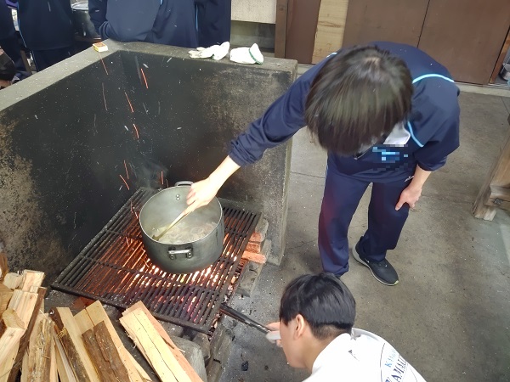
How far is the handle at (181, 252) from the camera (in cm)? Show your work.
Endpoints: (168, 254), (192, 253)
Real size ≈ 9.0 cm
Size in the image = √((192 − 168)² + (254 − 253)²) = 24 px
Focal length ≈ 370 px
Distance = focal length × real size / size in the image = 370 × 9.0 / 24 = 138.8 cm
